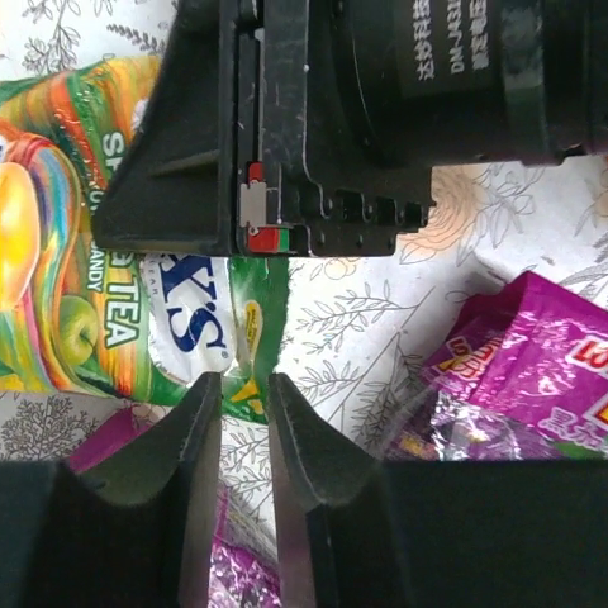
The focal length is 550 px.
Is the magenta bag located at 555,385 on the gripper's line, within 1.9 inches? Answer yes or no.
No

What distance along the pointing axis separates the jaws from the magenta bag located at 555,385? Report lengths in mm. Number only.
22

